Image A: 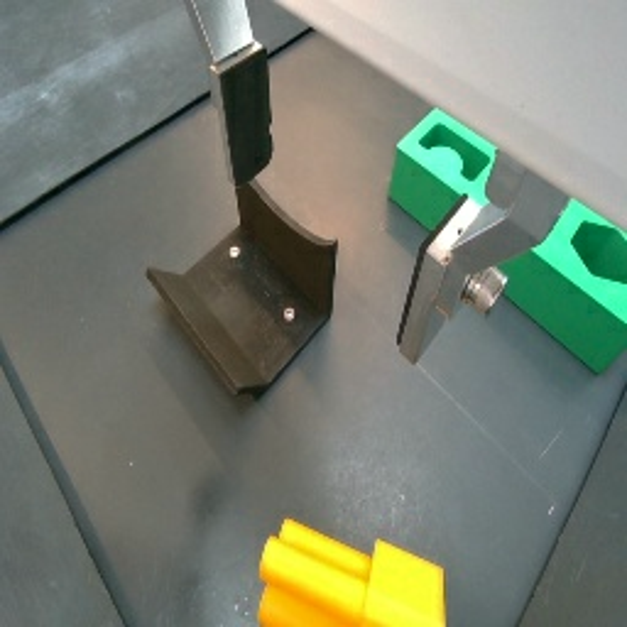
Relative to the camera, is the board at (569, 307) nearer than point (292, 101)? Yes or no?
Yes
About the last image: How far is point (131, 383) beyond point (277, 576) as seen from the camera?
About 10.1 cm
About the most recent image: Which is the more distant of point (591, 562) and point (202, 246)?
Point (202, 246)
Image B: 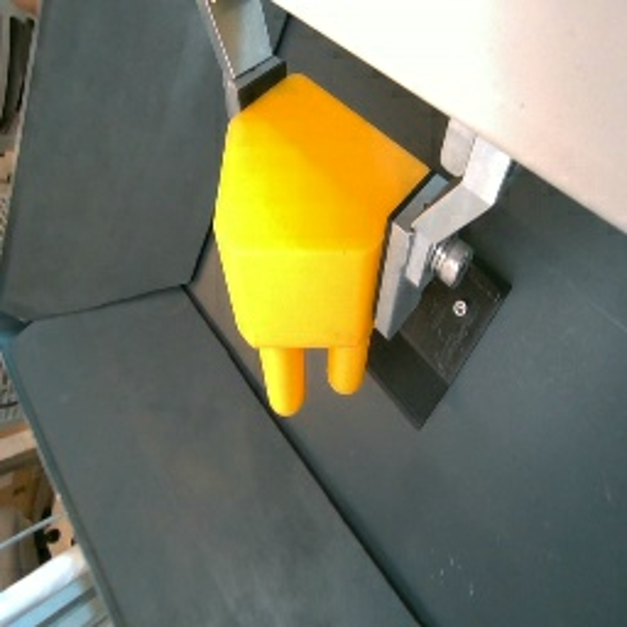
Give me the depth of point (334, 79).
About 36.3 cm
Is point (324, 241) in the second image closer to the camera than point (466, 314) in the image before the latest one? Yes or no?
Yes
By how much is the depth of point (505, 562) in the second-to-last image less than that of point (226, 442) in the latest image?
15.4 cm
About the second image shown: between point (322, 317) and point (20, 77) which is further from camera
Point (20, 77)
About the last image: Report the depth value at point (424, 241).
About 10.5 cm
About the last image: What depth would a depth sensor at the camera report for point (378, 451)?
About 36.4 cm
